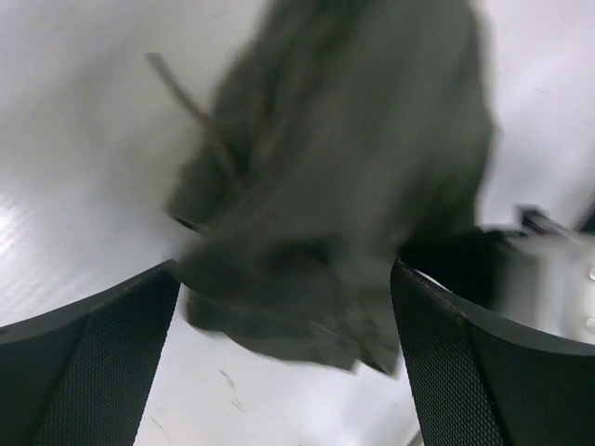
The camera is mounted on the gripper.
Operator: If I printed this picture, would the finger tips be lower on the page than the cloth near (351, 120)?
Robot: Yes.
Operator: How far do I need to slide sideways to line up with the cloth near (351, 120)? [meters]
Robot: It's 0.037 m to the right.
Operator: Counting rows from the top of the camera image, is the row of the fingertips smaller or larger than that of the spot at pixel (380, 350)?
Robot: The row number is smaller for the fingertips.
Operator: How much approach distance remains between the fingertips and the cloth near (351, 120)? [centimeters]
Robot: 10.0 cm from the fingertips.
